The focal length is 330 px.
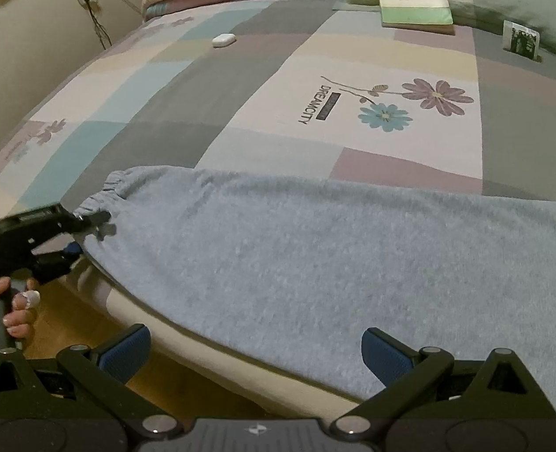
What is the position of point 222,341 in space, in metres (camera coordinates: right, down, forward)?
(-0.046, 0.098, 0.264)

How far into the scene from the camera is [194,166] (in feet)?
1.370

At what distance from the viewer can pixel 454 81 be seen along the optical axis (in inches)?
17.40

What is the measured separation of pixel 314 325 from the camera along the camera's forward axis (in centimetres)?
25.9

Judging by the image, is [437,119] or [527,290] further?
[437,119]

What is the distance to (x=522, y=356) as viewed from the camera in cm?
19.7

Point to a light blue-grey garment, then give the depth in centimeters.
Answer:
(313, 268), 29.0 centimeters

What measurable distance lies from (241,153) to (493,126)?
0.349 meters

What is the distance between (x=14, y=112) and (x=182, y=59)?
1150 mm

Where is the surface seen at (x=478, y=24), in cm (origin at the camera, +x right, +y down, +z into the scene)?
(47.8, -48.6, 55.8)

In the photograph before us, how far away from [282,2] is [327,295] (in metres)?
0.935

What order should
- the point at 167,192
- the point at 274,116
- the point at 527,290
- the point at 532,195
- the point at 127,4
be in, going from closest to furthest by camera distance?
the point at 527,290 → the point at 532,195 → the point at 167,192 → the point at 274,116 → the point at 127,4

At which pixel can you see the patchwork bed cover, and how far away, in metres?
(269, 83), 0.515 metres

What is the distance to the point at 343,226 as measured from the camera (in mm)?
311

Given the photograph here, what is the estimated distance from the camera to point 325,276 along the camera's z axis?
283 mm

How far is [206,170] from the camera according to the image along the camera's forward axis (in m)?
0.393

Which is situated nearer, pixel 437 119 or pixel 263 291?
pixel 263 291

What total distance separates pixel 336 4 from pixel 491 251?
78.0cm

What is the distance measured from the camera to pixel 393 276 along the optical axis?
0.268 meters

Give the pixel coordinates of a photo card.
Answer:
(523, 38)
